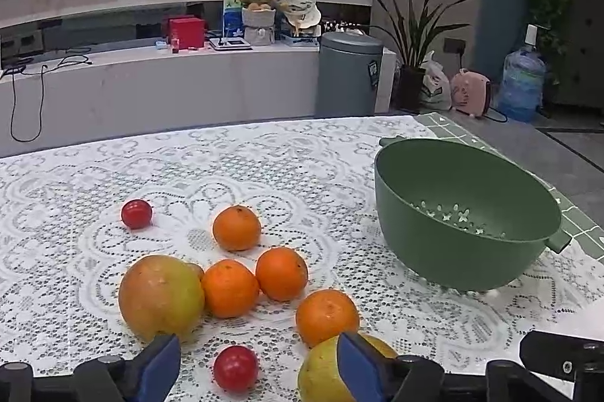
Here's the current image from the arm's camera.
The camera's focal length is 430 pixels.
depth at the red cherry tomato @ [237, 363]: 28 cm.
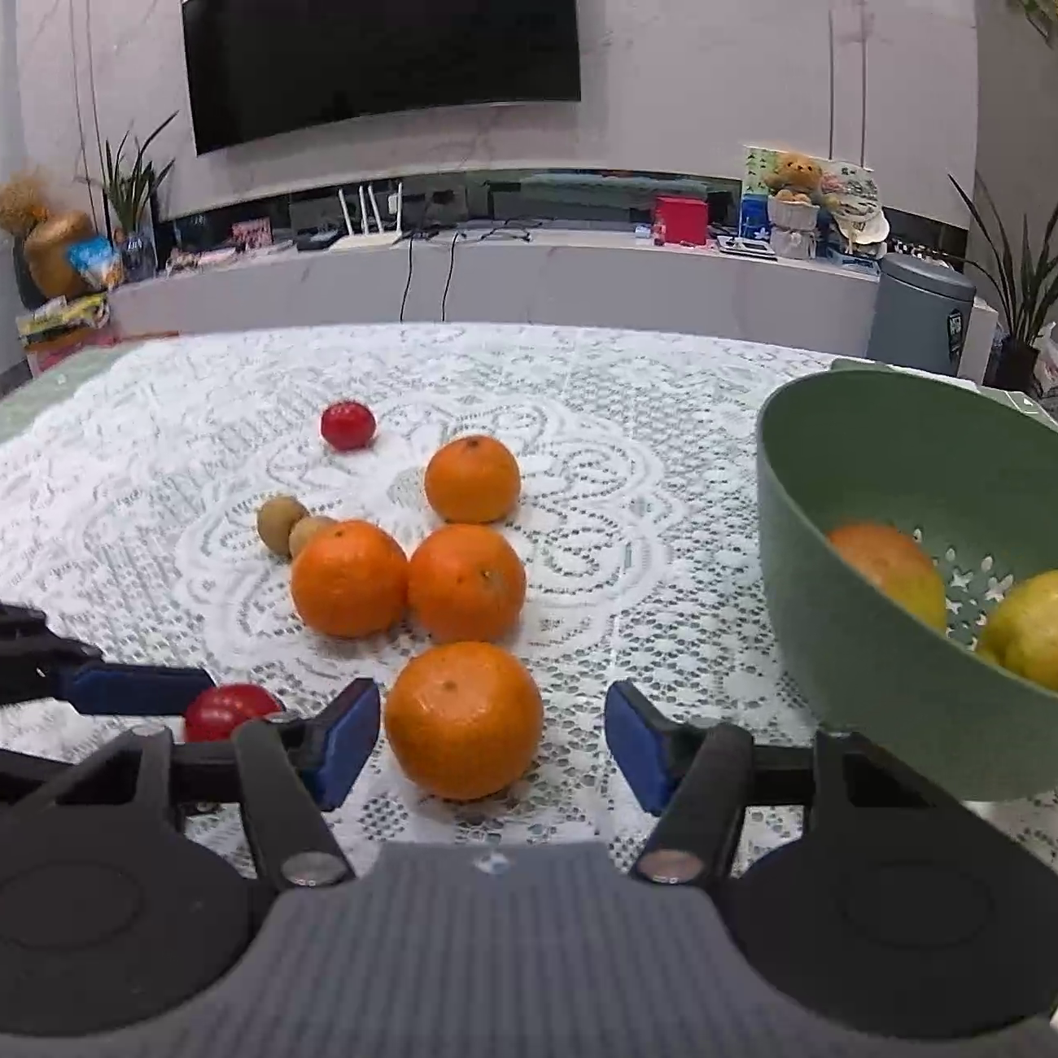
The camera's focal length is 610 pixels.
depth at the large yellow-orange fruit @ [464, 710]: 16 cm.
